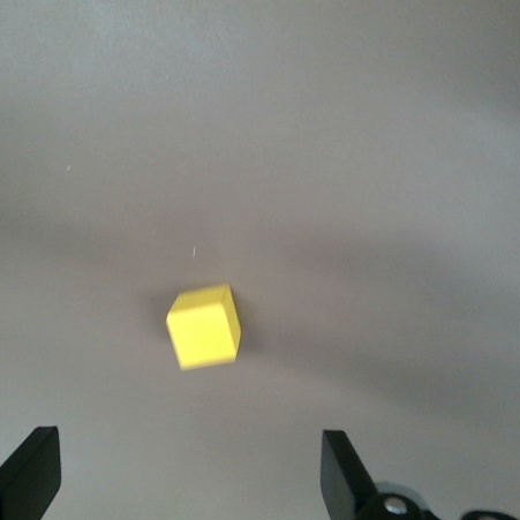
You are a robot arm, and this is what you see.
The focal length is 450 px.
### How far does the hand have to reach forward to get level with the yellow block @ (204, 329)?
20.1 cm

